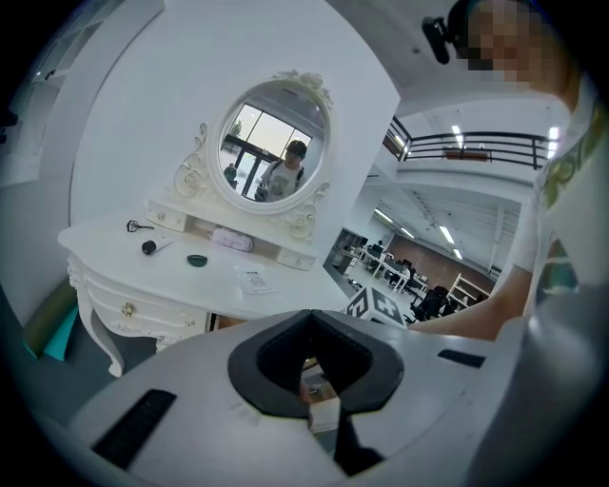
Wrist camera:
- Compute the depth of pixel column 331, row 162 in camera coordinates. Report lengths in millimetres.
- The camera is 629 millimetres from pixel column 331, row 162.
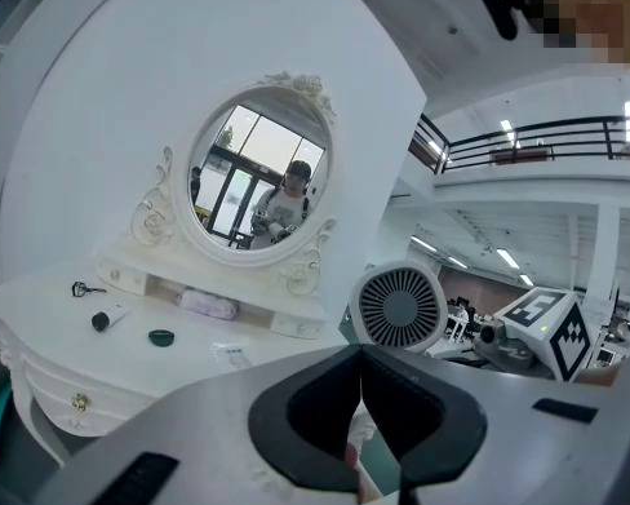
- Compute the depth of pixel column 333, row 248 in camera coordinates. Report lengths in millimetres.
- The camera is 746 millimetres from pixel column 333, row 248.
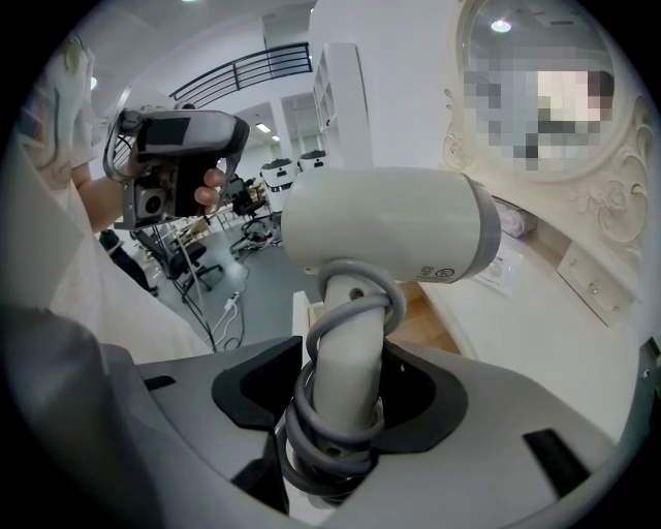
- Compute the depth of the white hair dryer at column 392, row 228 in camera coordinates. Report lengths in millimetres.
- The camera is 83 millimetres from the white hair dryer at column 392, row 228.
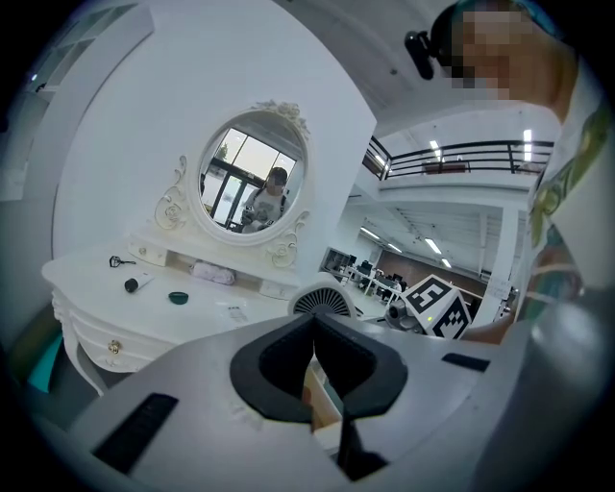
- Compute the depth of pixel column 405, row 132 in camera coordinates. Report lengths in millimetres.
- The camera is 3190 millimetres from pixel column 405, row 132.
